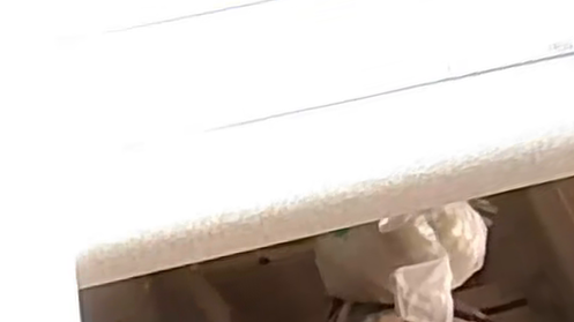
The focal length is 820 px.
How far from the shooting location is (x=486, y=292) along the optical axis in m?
1.05

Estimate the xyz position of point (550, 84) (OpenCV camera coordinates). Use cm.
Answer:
(11.6, -3.4, 36.6)

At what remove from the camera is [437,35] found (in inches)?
14.75

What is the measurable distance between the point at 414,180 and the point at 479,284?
74.5 centimetres

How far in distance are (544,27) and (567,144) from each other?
0.06m

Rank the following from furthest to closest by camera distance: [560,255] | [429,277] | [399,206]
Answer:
[560,255]
[429,277]
[399,206]

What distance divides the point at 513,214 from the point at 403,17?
0.67 meters

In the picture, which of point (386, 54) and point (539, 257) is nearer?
point (386, 54)

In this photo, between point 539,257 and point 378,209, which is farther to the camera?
point 539,257

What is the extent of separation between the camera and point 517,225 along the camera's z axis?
1000 millimetres

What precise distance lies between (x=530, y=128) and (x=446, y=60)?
4.7 cm

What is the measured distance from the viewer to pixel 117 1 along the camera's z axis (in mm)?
381

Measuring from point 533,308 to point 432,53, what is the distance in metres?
0.69

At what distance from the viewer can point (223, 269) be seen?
0.95 m

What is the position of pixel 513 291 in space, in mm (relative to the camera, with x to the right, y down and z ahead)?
(274, 158, 1015)

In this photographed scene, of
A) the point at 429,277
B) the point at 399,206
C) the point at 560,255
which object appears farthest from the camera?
the point at 560,255

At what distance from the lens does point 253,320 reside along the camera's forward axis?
0.95 meters

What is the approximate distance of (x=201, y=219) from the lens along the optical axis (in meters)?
0.34

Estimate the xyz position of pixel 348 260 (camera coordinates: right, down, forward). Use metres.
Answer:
(0.040, 0.065, 0.545)

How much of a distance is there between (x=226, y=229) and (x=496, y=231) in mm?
756

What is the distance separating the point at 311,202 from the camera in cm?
34.4

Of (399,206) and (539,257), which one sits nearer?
(399,206)

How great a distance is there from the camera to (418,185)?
1.151ft
